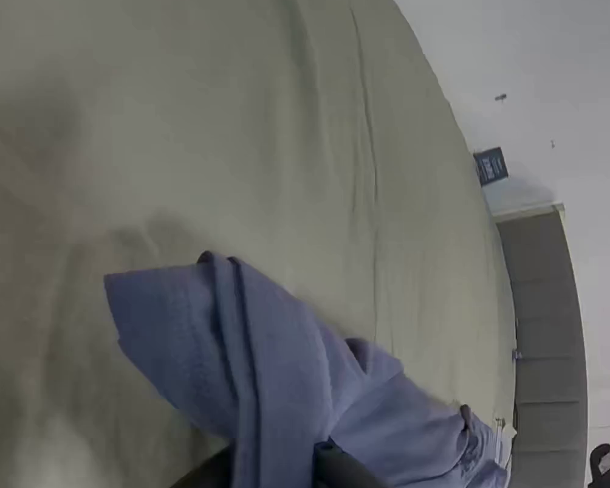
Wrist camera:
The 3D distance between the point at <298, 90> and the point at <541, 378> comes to 123.1 centimetres.
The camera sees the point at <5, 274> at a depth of 8.2 centimetres.
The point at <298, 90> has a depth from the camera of 24.2 centimetres.
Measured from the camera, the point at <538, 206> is 132.7 centimetres away.
